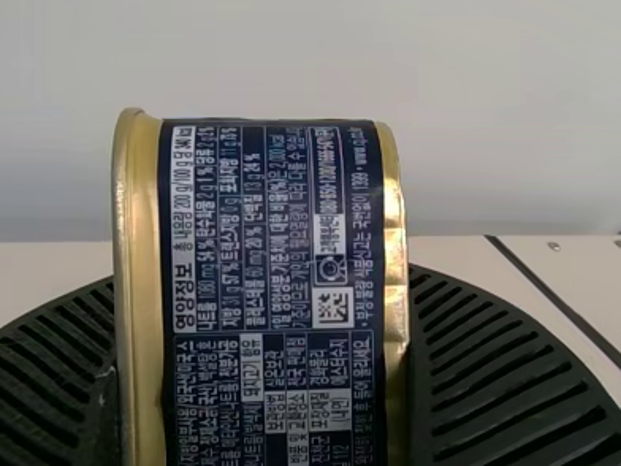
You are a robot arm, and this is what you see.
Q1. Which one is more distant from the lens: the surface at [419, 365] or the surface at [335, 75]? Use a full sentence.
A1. Comparing the surface at [335, 75] and the surface at [419, 365], the more distant object is the surface at [335, 75].

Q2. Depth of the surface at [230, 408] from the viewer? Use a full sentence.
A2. The camera sees the surface at [230, 408] at a depth of 9.7 centimetres.

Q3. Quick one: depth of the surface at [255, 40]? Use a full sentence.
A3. In camera coordinates, the surface at [255, 40] has a depth of 41.2 centimetres.

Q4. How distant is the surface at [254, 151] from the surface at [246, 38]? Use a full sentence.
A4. The distance of the surface at [246, 38] from the surface at [254, 151] is about 32.8 centimetres.

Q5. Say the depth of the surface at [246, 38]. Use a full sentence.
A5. Relative to the camera, the surface at [246, 38] sits at a depth of 40.9 centimetres.

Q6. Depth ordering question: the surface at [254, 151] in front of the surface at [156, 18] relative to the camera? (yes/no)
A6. Yes

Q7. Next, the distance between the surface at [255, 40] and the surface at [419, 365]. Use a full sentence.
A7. The straight-line distance between the surface at [255, 40] and the surface at [419, 365] is 35.1 centimetres.

